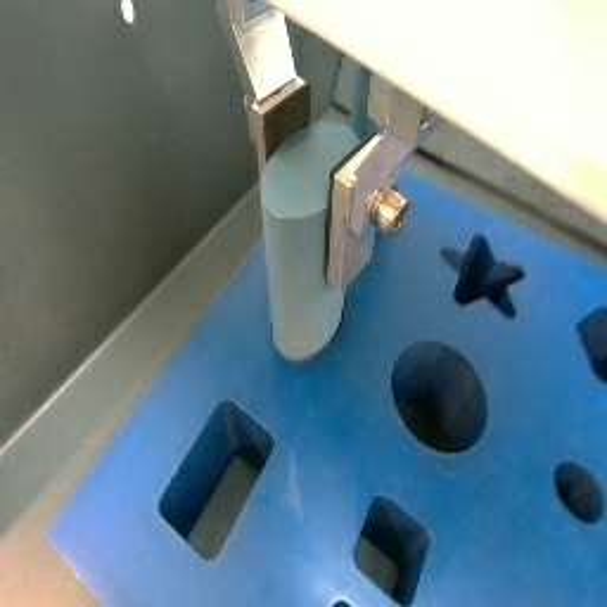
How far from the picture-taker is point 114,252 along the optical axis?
225mm

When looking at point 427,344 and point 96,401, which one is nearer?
point 427,344

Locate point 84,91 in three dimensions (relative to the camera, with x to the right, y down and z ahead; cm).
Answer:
(-11.1, -8.3, 19.1)

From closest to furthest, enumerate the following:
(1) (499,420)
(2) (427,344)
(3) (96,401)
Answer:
(1) (499,420) < (2) (427,344) < (3) (96,401)

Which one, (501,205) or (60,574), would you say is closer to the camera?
(60,574)

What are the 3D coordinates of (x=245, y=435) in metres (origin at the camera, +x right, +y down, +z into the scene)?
(-0.025, 0.048, 0.181)

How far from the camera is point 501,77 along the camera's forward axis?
0.06 m

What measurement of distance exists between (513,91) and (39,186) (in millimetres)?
208

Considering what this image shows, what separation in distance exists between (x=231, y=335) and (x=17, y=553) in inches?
5.08

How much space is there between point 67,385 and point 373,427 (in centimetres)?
17.9

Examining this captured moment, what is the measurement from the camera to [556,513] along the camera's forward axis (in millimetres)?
143

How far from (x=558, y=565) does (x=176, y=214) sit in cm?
24.6

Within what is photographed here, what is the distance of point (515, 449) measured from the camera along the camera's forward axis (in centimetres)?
15.5

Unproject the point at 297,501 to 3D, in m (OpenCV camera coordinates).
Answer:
(0.000, 0.058, 0.144)

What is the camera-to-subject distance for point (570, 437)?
0.518ft

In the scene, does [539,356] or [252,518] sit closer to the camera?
[252,518]

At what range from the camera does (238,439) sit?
19.2cm

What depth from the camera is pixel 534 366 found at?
0.17m

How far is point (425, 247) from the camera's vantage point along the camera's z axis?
21.0 cm

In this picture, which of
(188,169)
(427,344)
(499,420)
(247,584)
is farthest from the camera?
(188,169)

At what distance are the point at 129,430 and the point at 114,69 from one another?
14.7cm

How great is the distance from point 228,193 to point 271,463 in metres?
0.18

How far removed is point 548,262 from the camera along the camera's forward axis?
0.21 meters
